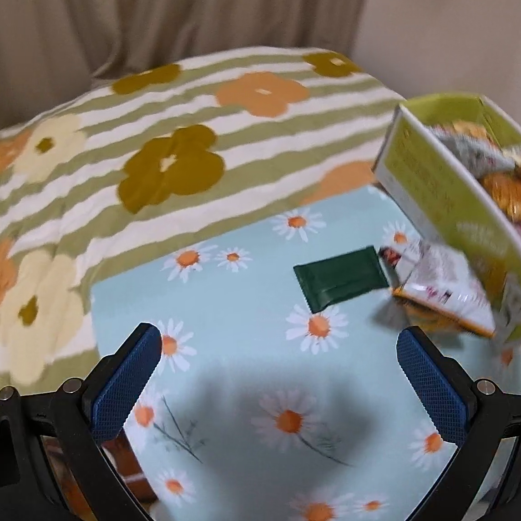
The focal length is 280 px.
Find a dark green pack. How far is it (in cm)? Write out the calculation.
Pixel: (337, 282)
Opposite edges: (333, 256), (349, 299)
Span in pixels = √((349 - 333)² + (299 - 256)²) = 46 px
Actual span ≈ 4.7 cm
Depth = focal length · actual span / span in pixels = 280 · 4.7 / 46 = 28.6 cm
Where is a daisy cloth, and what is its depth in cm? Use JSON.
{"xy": [235, 378], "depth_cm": 22.1}
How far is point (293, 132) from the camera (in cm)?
67.3
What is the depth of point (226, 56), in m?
0.84
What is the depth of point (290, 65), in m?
0.87
